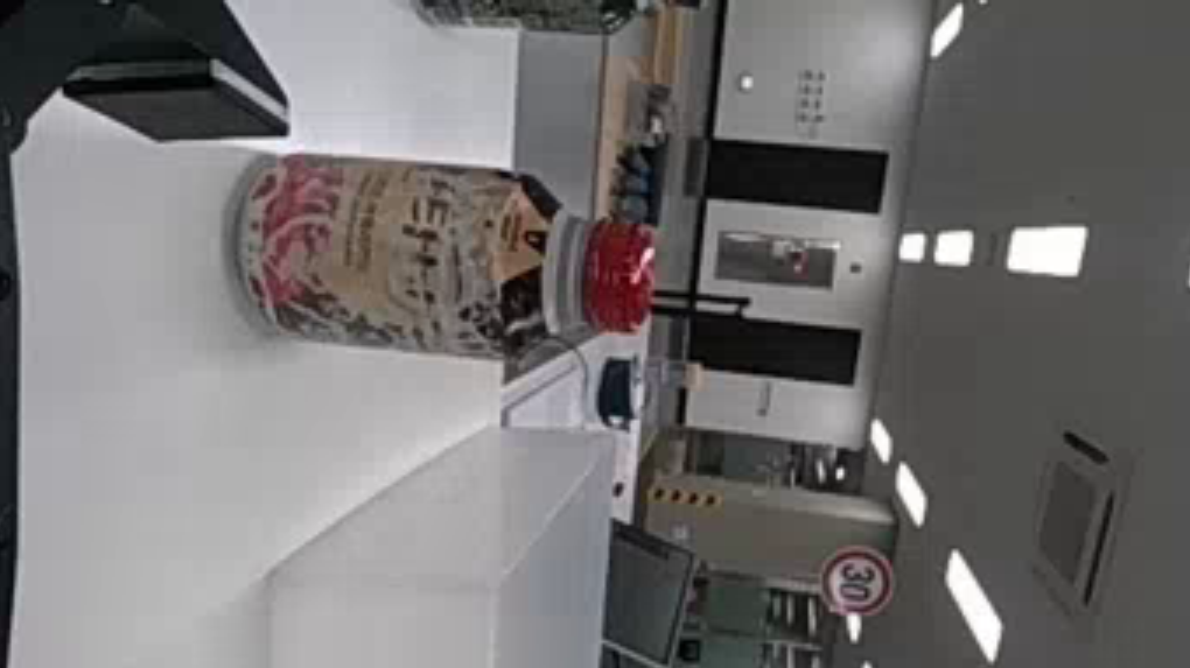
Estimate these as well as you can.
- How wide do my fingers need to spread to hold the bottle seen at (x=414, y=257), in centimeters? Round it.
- 6 cm
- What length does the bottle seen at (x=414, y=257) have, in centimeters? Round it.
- 13 cm
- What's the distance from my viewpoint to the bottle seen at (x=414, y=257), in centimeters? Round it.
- 23 cm
